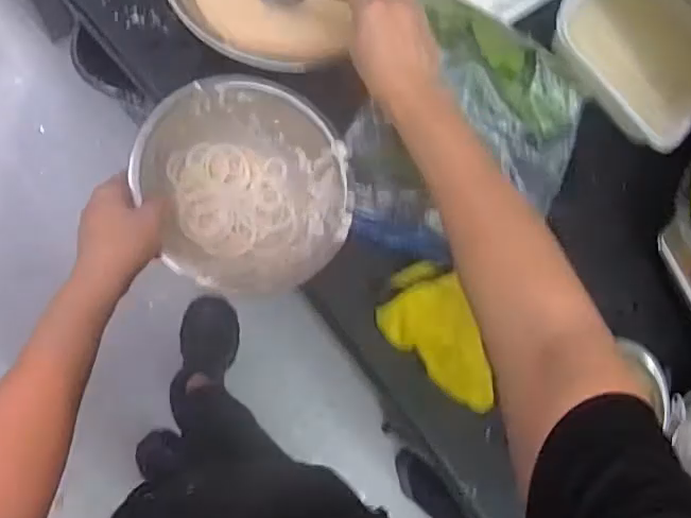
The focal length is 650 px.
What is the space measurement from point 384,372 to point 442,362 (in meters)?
0.06

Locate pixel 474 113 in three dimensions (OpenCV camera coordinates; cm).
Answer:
(14.0, -15.0, 66.9)

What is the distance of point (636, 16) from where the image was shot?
704mm

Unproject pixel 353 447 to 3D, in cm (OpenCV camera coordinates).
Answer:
(2.8, 41.9, 142.8)

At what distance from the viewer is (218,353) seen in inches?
50.39

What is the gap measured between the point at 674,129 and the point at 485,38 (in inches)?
10.30

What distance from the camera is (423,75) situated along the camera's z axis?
0.48m

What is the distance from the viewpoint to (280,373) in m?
1.54

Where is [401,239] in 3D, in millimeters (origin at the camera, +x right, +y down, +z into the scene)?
(55, -19, 636)

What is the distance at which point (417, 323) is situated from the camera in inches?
24.97

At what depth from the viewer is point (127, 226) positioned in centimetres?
47.0

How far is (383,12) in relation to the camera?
0.49m

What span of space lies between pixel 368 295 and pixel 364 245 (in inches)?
1.92

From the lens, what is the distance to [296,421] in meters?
1.50

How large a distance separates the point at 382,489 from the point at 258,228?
0.91m

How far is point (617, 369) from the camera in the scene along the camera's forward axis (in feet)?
1.18
